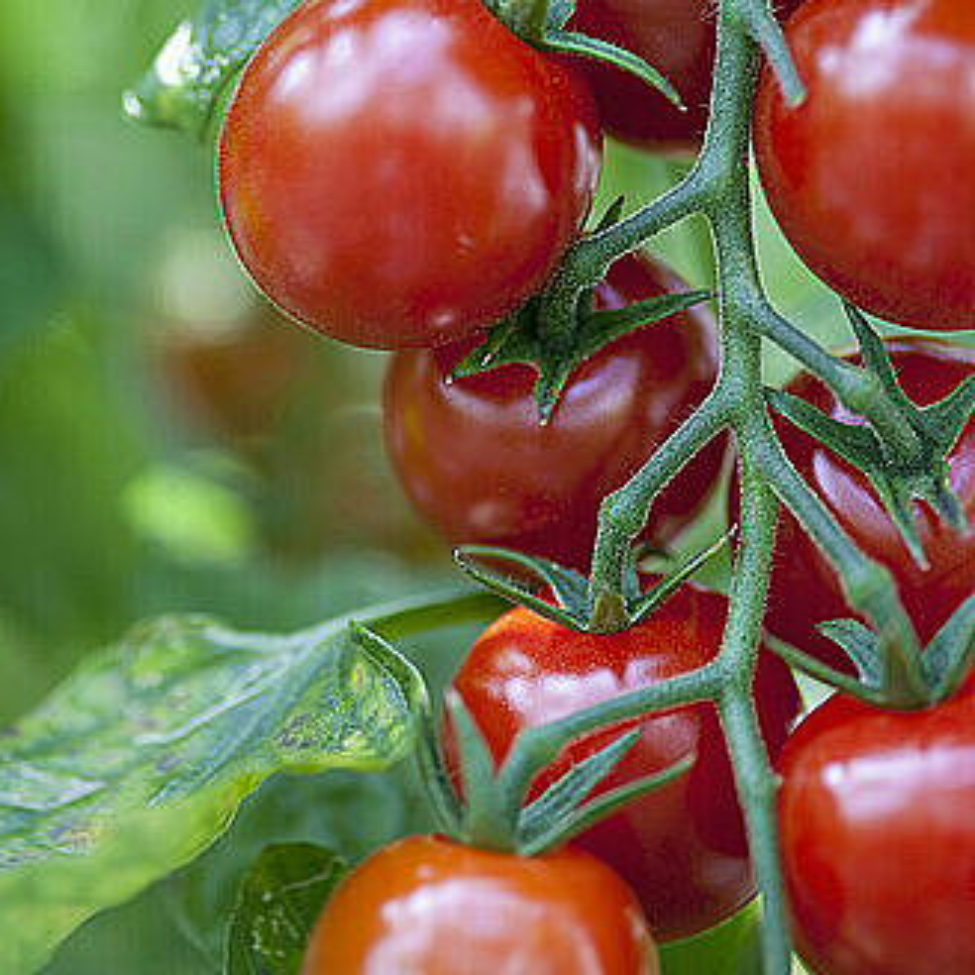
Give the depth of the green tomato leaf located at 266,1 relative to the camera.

I'd say 319mm.

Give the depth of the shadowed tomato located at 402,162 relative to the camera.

I'd say 265mm.

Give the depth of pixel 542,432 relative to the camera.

I'd say 291mm.

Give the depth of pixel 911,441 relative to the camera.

I'd say 270mm.

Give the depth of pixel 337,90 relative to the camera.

I'd say 268mm.

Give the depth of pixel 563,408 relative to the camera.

I'd say 292mm.

